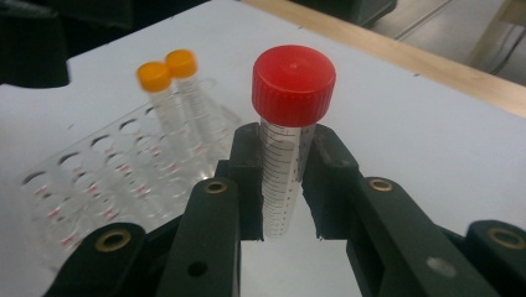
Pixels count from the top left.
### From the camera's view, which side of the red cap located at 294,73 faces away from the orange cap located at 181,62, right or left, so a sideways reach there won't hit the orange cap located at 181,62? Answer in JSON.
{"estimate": "right"}

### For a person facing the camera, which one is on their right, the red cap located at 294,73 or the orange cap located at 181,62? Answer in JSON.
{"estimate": "the orange cap"}

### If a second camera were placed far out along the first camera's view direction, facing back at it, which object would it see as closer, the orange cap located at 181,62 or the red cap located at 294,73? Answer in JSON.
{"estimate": "the orange cap"}

